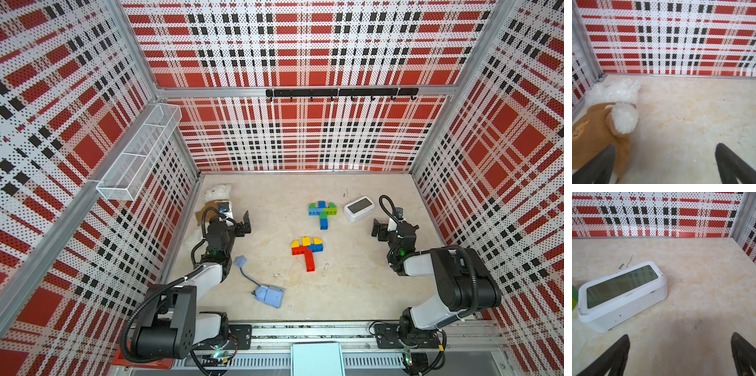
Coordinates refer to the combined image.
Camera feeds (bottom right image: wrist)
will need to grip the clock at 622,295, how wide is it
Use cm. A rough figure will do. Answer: 8
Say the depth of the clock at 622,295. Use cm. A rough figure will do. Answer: 16
